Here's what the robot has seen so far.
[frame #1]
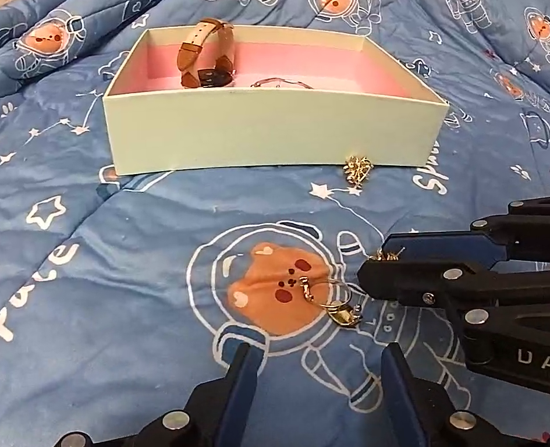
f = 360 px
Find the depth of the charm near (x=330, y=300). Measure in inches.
5.7 inches.
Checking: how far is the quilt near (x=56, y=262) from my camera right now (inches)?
5.4 inches.
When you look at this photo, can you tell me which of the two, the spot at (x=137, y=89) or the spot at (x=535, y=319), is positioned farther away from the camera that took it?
The spot at (x=137, y=89).
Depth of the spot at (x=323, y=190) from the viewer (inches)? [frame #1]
7.8 inches.
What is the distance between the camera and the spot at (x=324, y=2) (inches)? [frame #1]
14.8 inches.
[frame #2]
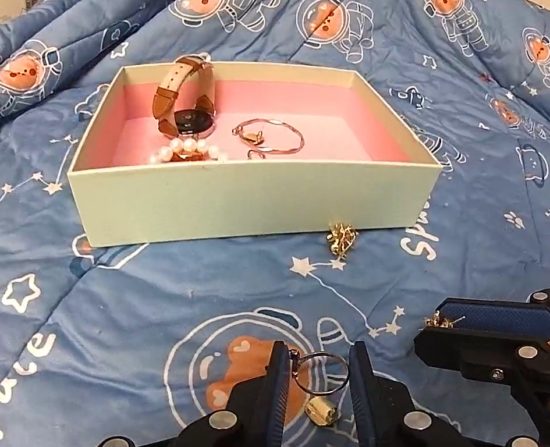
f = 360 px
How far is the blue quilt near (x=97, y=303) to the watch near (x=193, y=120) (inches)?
6.5 inches.
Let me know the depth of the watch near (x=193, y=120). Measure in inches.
10.5 inches.
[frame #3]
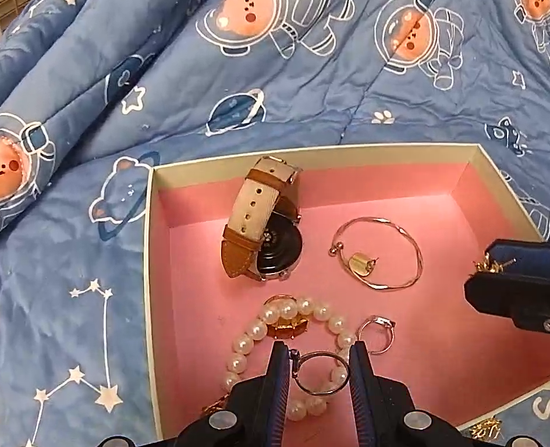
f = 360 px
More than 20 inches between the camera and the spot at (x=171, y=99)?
No.
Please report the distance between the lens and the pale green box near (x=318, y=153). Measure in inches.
7.3 inches.
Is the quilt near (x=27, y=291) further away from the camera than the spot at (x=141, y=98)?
No.
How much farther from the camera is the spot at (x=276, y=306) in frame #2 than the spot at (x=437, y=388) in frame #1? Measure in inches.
3.3 inches.
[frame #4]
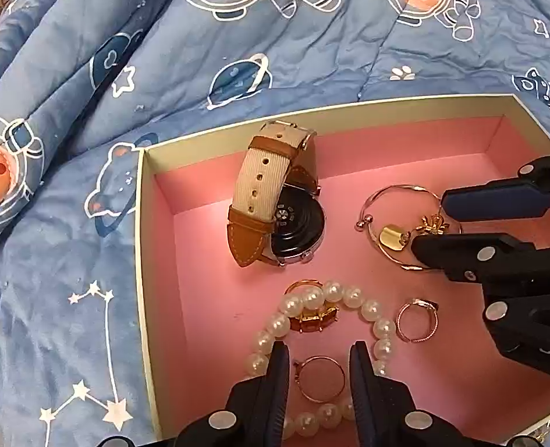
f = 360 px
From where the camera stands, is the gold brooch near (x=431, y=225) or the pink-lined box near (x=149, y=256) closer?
The pink-lined box.
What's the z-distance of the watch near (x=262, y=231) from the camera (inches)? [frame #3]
5.9 inches.
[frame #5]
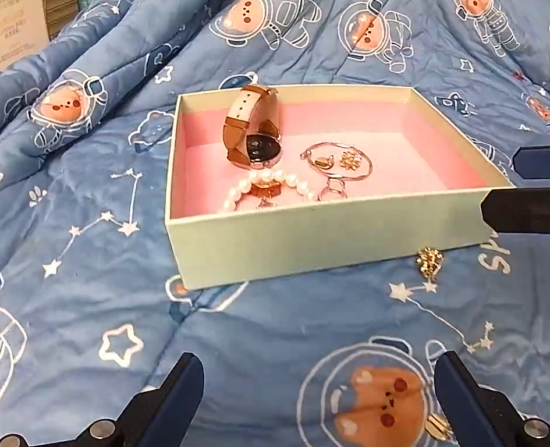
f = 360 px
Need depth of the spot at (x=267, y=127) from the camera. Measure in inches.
11.2 inches.
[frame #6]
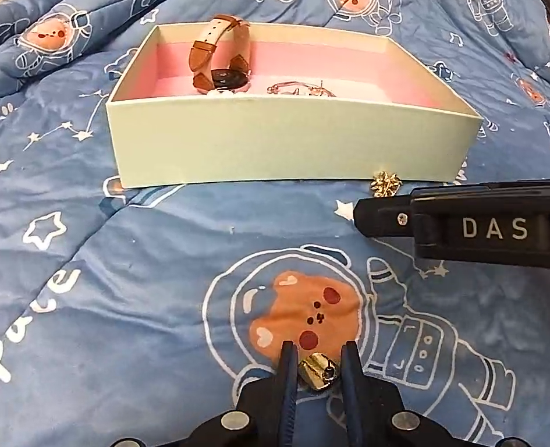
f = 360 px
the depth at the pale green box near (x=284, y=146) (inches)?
6.8 inches.
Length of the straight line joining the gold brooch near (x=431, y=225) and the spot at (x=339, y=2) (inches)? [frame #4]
6.6 inches.
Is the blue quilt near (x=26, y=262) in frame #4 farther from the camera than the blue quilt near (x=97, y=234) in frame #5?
No.
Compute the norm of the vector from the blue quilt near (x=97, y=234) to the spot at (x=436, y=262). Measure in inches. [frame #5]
8.2 inches.
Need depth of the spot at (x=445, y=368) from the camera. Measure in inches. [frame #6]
4.7 inches.
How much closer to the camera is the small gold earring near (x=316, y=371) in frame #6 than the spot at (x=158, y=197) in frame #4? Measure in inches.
1.8 inches.
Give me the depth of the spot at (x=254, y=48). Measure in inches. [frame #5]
13.4 inches.
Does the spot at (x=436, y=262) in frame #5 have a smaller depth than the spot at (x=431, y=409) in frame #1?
No.
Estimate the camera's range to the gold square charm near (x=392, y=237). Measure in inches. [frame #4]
6.5 inches.
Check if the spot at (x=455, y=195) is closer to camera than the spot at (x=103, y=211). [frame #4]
Yes.
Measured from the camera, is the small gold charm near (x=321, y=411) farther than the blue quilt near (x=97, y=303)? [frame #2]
No.
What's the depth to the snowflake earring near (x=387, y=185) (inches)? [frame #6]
7.5 inches.
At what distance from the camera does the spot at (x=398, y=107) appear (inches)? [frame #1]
7.5 inches.
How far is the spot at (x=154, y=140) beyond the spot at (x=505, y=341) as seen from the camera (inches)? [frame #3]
3.2 inches.
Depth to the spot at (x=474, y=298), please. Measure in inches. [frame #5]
7.2 inches.
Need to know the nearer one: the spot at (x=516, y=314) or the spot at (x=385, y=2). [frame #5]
The spot at (x=516, y=314).
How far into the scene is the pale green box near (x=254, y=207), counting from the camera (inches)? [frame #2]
7.2 inches.
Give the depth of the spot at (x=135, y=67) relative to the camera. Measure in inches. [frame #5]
11.7 inches.
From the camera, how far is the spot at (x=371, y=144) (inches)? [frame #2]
10.7 inches.
